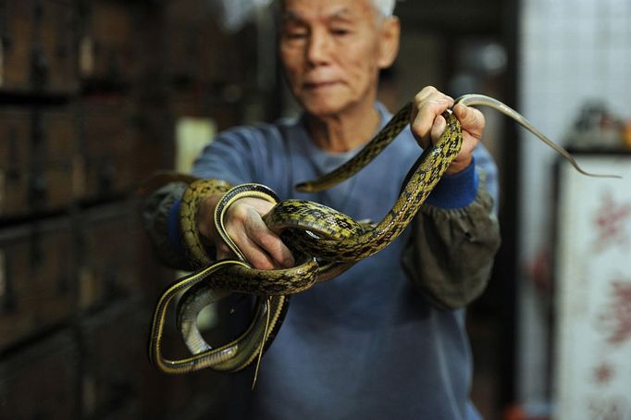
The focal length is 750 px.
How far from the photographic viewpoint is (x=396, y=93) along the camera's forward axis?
285 cm

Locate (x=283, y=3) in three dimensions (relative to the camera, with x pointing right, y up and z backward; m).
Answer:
(-0.05, 0.35, -1.27)

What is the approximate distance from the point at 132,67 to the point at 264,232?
6.97 ft

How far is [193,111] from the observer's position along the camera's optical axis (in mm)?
3514

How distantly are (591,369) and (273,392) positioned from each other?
7.17 feet

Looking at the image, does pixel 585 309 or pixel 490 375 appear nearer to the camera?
pixel 585 309

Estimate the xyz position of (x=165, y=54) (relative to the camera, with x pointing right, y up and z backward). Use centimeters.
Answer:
(-63, 65, -313)

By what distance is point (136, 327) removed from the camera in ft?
9.49

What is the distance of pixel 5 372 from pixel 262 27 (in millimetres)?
3107

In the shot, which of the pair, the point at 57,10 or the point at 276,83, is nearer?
the point at 57,10

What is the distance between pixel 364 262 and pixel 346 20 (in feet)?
1.38

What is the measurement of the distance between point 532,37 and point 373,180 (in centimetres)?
261

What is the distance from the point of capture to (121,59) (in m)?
2.77

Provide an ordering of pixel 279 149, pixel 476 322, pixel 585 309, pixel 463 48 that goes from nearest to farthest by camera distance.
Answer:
pixel 279 149, pixel 585 309, pixel 476 322, pixel 463 48

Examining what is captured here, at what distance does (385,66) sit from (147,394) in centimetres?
219

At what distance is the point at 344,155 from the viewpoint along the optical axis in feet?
4.46

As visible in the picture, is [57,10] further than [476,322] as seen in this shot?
No

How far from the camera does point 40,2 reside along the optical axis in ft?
6.72

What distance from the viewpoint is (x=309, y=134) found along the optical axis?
4.72ft

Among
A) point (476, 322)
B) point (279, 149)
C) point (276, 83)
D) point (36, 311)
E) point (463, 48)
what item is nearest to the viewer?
point (279, 149)

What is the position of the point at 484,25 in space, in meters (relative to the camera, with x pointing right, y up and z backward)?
(1.56, 1.71, -6.90)

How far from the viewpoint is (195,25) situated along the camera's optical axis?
3.52 m

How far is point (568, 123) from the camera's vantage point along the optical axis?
142 inches
